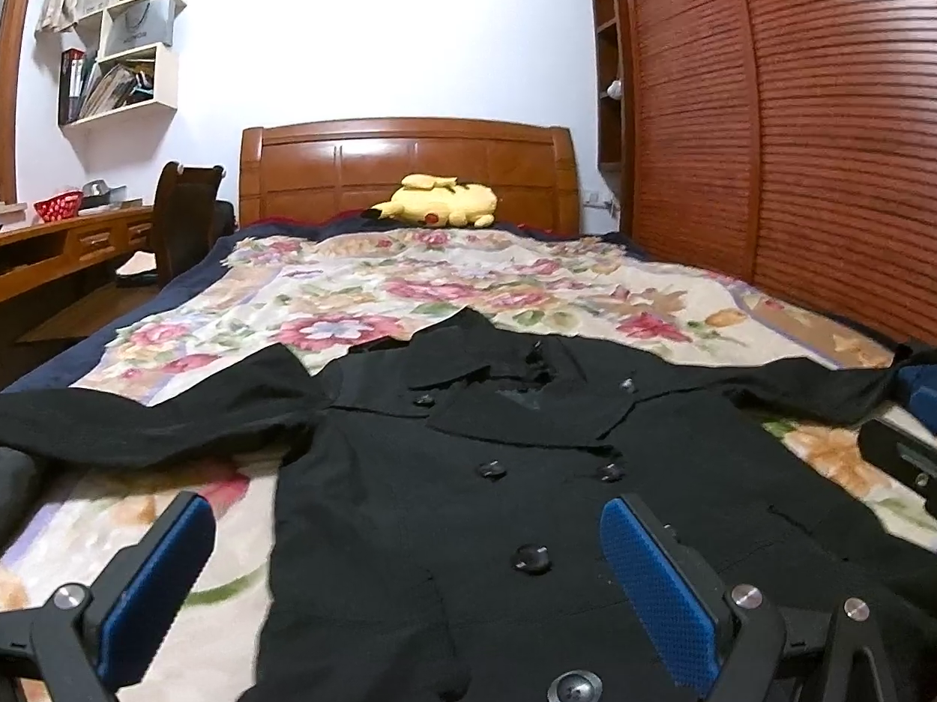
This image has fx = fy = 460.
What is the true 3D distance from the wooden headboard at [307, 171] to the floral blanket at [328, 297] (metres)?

About 1.08 meters.

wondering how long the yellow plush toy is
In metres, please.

That's around 0.38 meters.

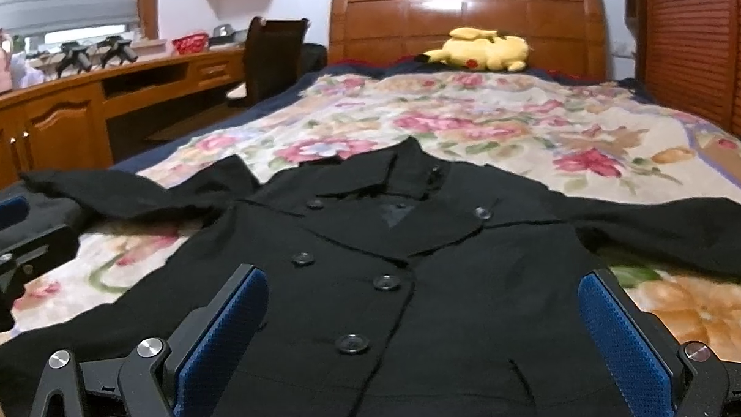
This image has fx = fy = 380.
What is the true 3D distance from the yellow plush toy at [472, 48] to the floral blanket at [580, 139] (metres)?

About 0.98 meters.

